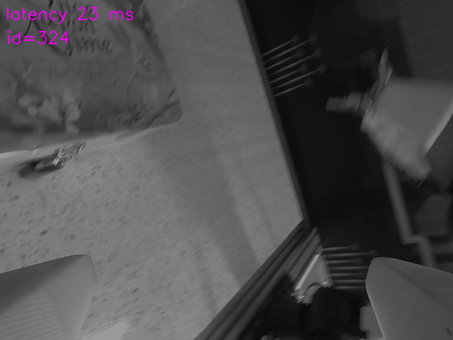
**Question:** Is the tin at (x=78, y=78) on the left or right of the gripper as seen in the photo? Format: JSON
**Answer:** {"value": "left"}

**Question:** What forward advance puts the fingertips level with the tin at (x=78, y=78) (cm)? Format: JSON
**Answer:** {"value_cm": 13.9}

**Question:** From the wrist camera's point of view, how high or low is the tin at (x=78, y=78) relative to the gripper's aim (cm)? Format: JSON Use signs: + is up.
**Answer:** {"up_cm": 4.1}

